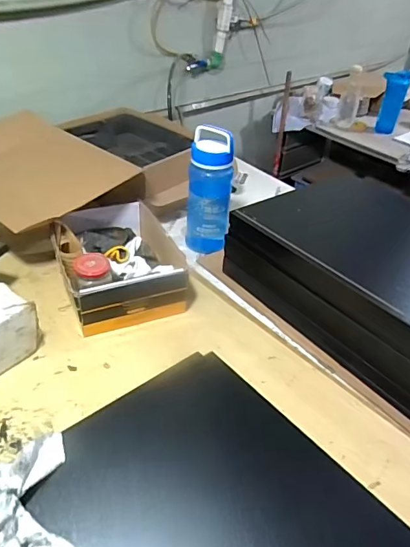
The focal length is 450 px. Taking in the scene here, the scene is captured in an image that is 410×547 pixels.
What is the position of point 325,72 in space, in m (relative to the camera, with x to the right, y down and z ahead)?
(0.613, -1.021, 2.291)

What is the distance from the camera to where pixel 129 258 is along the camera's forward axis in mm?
896

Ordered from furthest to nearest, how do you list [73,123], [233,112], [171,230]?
1. [233,112]
2. [73,123]
3. [171,230]

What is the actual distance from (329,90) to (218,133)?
1.485 metres

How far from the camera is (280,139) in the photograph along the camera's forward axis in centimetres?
211.1

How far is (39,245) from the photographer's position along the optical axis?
3.399 feet

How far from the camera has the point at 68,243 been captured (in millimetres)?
915

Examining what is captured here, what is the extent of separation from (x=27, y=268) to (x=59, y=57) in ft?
2.423

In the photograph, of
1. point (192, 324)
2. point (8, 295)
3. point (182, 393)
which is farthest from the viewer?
point (192, 324)

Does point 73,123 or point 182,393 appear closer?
point 182,393

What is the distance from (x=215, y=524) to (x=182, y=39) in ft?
4.993

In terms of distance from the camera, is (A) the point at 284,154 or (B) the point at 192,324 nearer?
(B) the point at 192,324

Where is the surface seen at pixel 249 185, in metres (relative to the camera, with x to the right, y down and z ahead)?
(0.146, -0.290, 1.481)

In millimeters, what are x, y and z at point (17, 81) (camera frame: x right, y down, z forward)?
(-549, -560, 1321)

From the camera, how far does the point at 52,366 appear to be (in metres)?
0.776

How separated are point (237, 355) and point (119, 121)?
894 mm

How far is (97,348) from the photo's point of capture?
81.6 centimetres

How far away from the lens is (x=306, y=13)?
1990 millimetres

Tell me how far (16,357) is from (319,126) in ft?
5.583

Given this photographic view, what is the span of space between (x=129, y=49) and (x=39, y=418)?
47.37 inches

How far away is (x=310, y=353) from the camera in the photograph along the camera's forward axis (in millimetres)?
852

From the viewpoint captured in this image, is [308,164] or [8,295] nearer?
[8,295]

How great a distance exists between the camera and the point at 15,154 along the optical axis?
1.162 m
